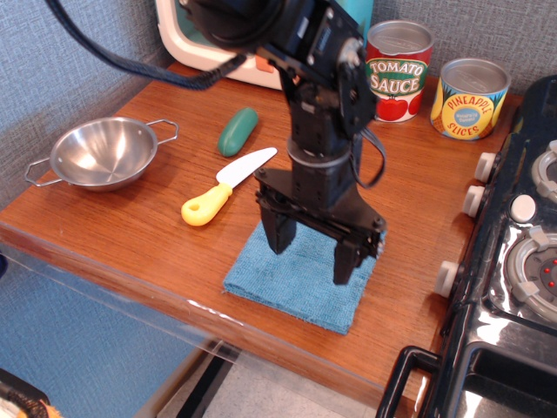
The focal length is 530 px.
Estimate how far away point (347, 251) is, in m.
0.351
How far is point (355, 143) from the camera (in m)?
0.340
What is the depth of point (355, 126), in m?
0.307
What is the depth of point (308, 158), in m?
0.316
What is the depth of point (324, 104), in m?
0.296
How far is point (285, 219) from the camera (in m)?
0.392
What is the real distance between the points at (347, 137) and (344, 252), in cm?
8.4
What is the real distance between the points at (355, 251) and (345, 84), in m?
0.119
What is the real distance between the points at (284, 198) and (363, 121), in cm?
9.5
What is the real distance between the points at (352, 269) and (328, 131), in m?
0.108
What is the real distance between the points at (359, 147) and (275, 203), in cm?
7.2
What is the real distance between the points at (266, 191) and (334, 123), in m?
0.096
